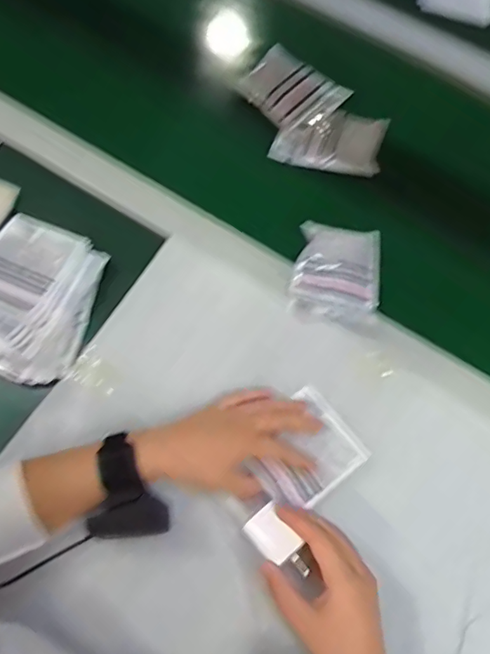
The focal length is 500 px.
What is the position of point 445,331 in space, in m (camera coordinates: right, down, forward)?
(0.325, 0.008, 0.811)

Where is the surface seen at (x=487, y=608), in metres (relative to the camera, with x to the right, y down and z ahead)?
(0.233, 0.270, 0.479)

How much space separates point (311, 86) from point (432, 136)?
0.691ft

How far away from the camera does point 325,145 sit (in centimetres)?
65.1

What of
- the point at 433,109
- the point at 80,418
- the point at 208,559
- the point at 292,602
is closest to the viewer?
the point at 292,602

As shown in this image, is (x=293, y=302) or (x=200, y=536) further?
(x=293, y=302)

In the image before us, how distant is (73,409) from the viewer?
51.5 centimetres

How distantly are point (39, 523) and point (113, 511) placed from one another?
6.4 centimetres

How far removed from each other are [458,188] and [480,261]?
11.8cm

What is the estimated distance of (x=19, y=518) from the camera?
1.416 feet

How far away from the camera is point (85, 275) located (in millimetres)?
549

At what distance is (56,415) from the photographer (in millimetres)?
507

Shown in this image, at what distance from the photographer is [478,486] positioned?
0.516m

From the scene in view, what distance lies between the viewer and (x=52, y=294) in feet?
1.756

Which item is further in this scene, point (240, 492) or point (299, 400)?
point (299, 400)

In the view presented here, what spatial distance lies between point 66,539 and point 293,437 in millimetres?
227

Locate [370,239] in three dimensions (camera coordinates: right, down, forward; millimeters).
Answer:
(149, -104, 593)

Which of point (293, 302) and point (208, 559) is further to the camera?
point (293, 302)

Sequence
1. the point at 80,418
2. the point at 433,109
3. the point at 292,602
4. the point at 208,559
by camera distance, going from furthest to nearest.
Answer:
the point at 433,109, the point at 80,418, the point at 208,559, the point at 292,602

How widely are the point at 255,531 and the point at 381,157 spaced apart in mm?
586

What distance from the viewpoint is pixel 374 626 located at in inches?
15.69

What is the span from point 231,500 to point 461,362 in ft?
0.972

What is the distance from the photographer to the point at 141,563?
460 mm
